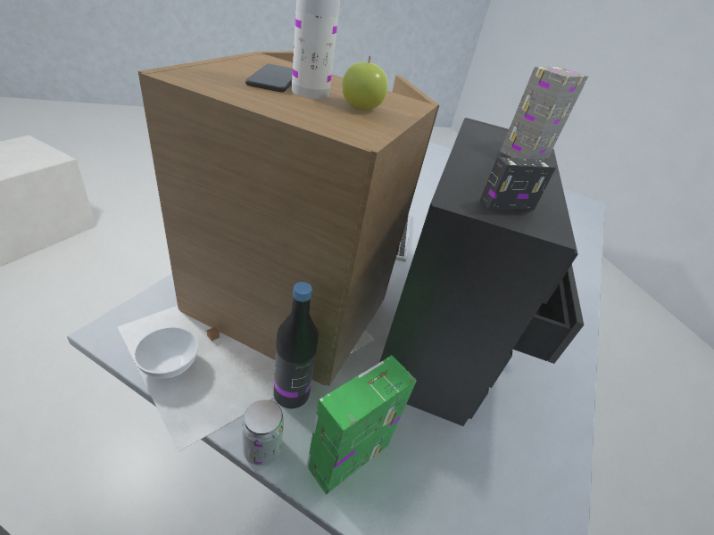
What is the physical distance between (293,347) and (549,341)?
439 mm

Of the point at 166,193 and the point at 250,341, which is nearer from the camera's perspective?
the point at 166,193

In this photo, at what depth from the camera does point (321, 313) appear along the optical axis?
73.6 cm

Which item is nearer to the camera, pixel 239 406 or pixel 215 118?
pixel 215 118

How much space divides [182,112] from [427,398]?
0.70 metres

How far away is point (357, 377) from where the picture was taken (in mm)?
625

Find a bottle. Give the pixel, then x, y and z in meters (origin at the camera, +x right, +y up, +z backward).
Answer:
(295,351), at (-0.107, -0.148, -0.689)

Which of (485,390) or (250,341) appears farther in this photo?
(250,341)

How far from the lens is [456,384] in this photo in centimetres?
77.2

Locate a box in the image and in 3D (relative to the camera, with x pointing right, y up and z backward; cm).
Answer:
[357,422], at (0.1, -22.5, -56.9)

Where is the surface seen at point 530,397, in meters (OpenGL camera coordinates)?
(0.410, -0.307, -0.926)

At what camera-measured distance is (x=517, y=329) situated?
65.1 cm

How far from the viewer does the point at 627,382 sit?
6.164 ft

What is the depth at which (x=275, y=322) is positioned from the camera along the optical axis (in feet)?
2.67

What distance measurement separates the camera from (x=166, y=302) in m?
0.97

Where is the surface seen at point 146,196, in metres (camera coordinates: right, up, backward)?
(-1.304, 0.440, -2.431)

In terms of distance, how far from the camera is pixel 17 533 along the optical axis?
1073 mm

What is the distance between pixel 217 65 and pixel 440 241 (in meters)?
0.52

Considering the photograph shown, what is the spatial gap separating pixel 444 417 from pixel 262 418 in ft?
1.30
